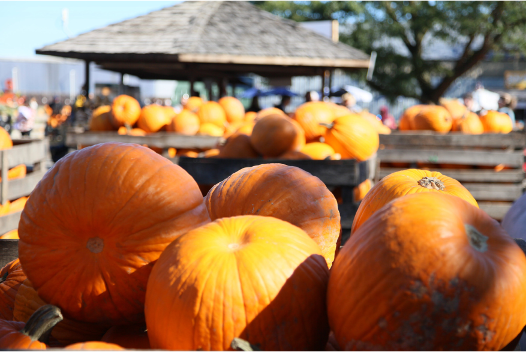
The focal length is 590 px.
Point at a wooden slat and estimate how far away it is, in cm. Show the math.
Location: (144, 139)
Edges: (66, 138), (221, 139)
Size in the image = √((221 − 66)² + (139 − 138)²) = 155 px
True size ≈ 115.1 cm
Distance = focal length × true size / size in the image = 590 × 115.1 / 155 = 438.1 cm
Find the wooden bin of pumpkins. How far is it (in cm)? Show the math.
Location: (460, 152)
Edges: (380, 136), (523, 172)
Size in the image = √((523 − 380)² + (172 − 136)²) = 147 px
True size ≈ 111.9 cm
Distance = focal length × true size / size in the image = 590 × 111.9 / 147 = 449.1 cm
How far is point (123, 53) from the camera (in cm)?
572.9
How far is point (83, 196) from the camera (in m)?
1.99
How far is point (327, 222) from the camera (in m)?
2.20
